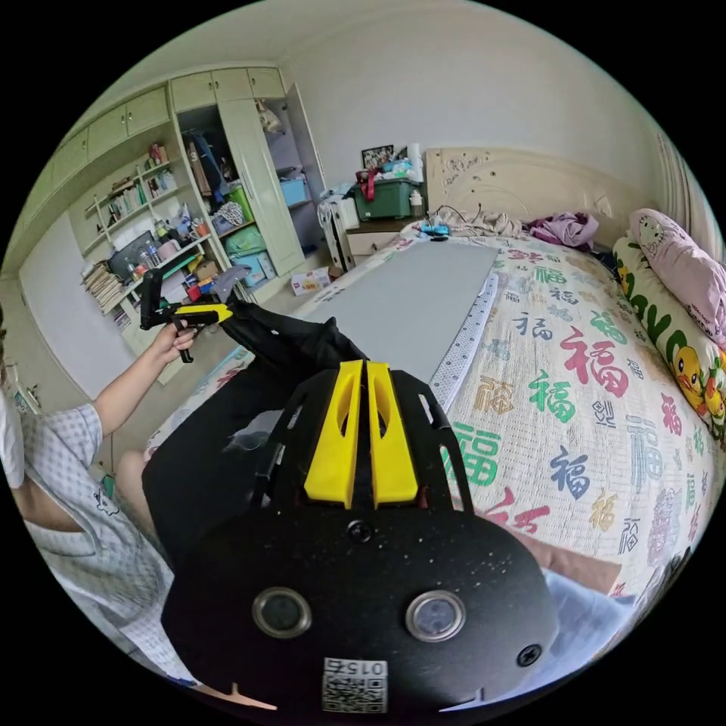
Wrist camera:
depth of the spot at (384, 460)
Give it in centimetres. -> The depth is 7 centimetres.
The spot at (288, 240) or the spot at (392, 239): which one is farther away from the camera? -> the spot at (288, 240)
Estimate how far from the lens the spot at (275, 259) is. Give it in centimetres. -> I'd say 248 centimetres.
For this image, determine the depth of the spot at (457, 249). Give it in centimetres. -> 109 centimetres from the camera.
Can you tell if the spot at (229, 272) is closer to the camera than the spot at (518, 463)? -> nope
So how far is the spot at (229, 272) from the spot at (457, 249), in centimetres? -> Close to 193 centimetres.
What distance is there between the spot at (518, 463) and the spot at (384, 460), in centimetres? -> My estimate is 40 centimetres.
